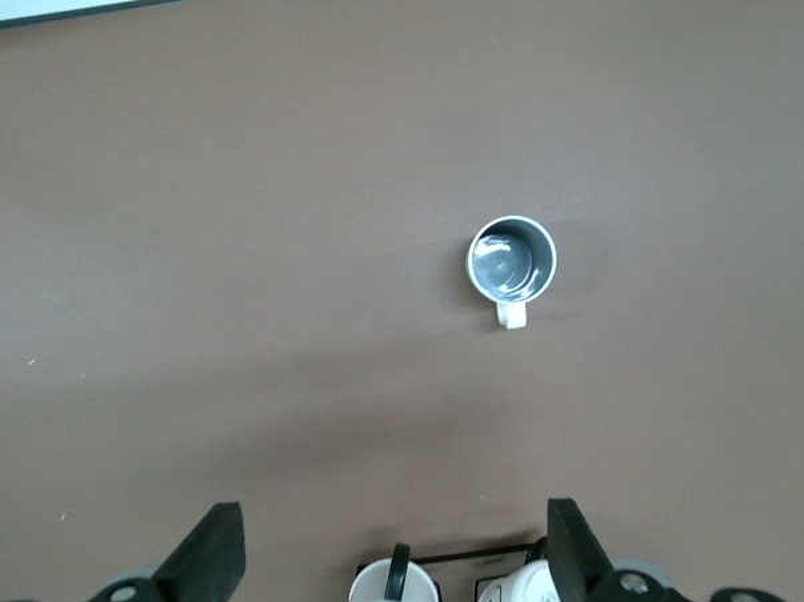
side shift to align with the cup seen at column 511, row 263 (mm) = right by 104
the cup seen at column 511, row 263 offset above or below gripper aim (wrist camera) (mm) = up by 77
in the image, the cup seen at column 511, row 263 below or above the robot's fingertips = above
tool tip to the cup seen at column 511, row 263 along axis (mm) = 413
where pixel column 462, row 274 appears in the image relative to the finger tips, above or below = above
